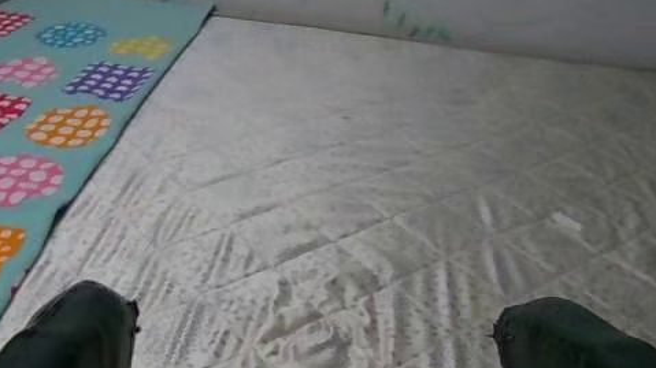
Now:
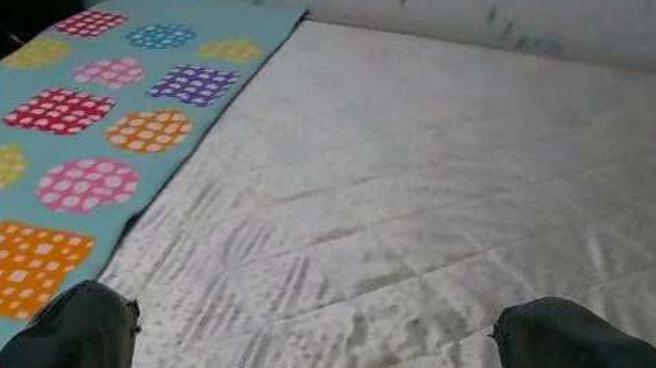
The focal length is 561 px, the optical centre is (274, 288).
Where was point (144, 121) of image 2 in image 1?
[63, 117]
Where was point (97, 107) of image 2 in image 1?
[14, 106]
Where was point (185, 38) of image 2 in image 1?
[96, 37]
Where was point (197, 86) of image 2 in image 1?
[113, 82]
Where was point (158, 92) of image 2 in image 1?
[74, 89]
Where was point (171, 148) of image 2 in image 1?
[93, 142]
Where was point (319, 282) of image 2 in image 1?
[245, 254]
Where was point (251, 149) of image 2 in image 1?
[171, 139]
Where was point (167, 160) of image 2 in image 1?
[90, 153]
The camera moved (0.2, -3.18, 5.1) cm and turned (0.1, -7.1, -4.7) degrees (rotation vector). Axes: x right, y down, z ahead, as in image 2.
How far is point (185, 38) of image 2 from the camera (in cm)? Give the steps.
Same point in image 1: (96, 37)
Lens distortion: small
Corrected for the turn = (96, 37) rotated by (-0.1, 7.1, 4.7) degrees = (190, 35)
Shift in x = 190 - 185 = 5 px, too small to triangulate
Depth by eye: about 106.9 cm
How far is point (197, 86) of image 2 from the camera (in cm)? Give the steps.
Same point in image 1: (113, 82)
Lens distortion: small
Corrected for the turn = (113, 82) rotated by (-0.1, 7.1, 4.7) degrees = (203, 79)
Shift in y = 79 - 86 = -7 px, too small to triangulate
Depth by eye: about 92.8 cm
